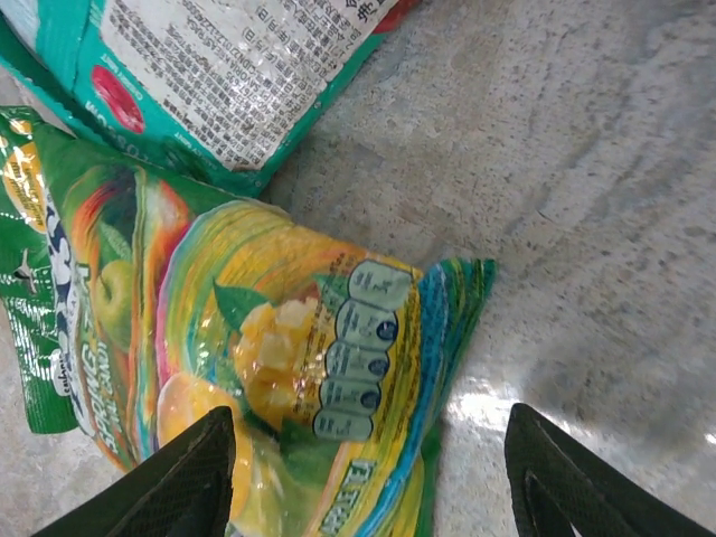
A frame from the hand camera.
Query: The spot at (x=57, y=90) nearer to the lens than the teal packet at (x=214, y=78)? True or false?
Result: False
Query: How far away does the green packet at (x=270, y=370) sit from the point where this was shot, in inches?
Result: About 3.4 inches
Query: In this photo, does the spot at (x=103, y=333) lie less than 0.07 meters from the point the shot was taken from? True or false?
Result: False
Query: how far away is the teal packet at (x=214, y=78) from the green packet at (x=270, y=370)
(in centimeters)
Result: About 6.4 centimeters
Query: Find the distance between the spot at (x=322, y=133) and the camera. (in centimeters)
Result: About 11.2 centimeters
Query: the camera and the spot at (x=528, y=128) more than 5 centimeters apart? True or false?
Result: True
